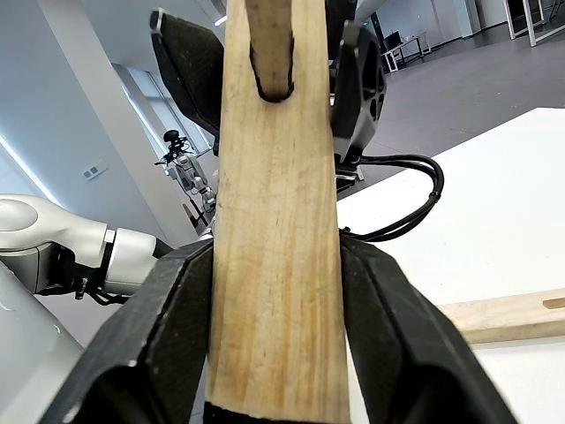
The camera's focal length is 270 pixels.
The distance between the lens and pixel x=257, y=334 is 3 inches.
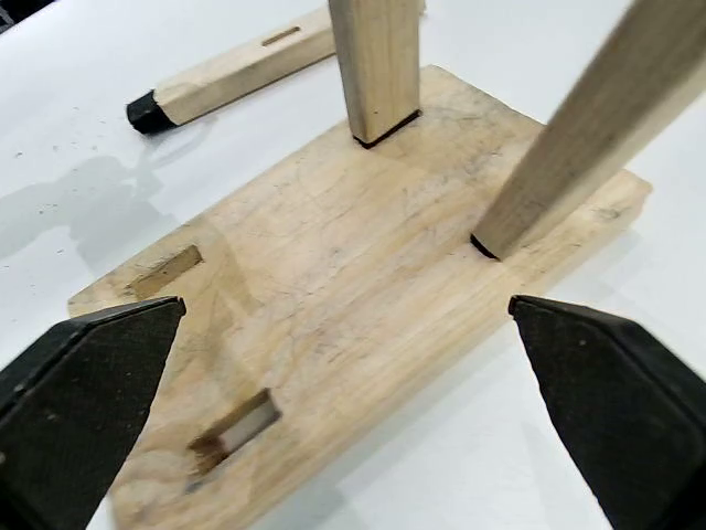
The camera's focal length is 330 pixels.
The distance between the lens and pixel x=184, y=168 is 9 inches.
